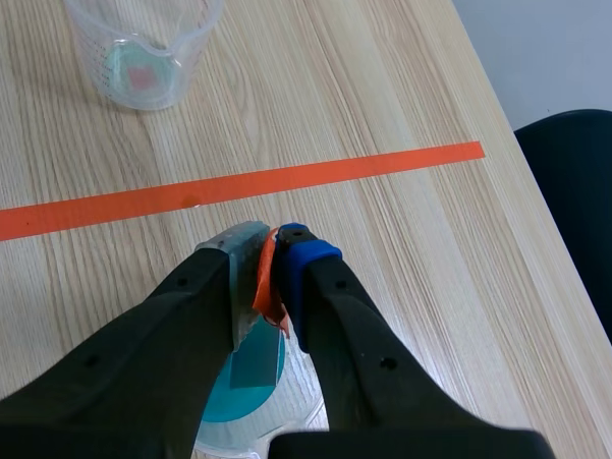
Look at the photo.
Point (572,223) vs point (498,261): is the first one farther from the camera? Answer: Yes
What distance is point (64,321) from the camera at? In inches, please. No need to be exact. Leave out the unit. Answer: 10
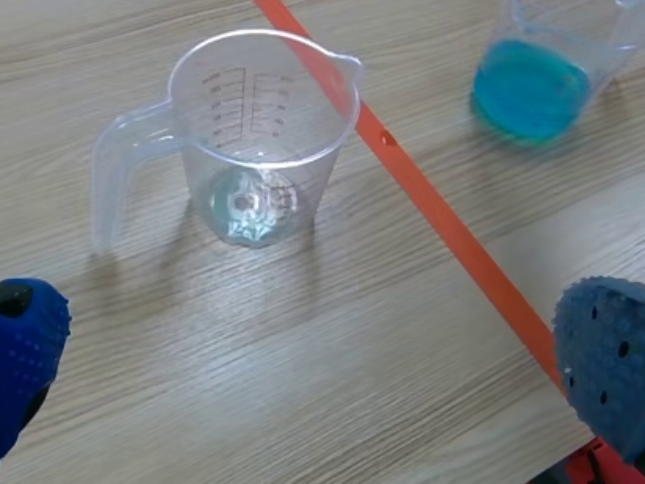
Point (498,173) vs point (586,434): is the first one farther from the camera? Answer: Yes
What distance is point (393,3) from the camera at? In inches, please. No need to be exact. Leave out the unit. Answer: 20
